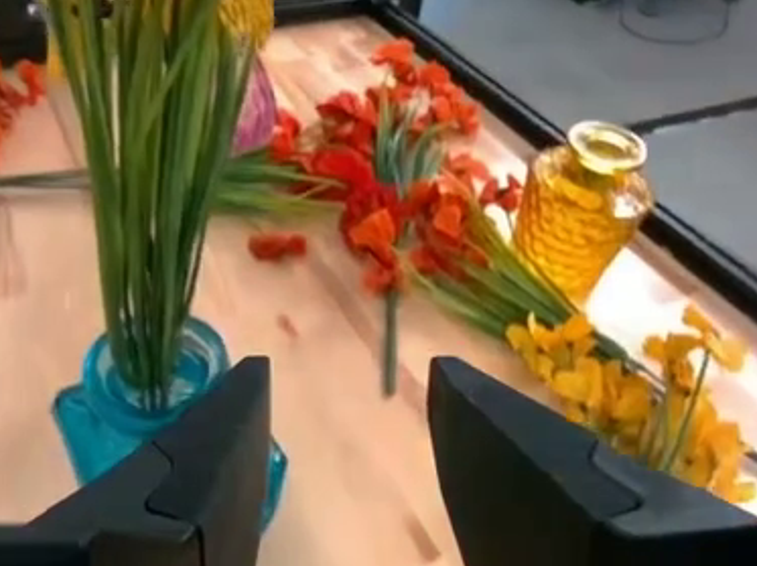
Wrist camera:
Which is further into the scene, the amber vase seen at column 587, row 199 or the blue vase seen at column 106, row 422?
The amber vase.
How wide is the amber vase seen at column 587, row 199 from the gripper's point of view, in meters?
Around 0.070 meters.
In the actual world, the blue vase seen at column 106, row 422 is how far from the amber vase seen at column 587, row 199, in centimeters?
Around 28.9 centimeters.
